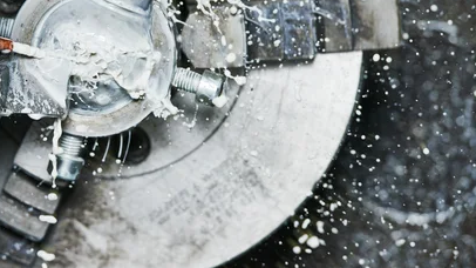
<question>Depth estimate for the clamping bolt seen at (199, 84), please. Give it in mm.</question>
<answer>569 mm</answer>
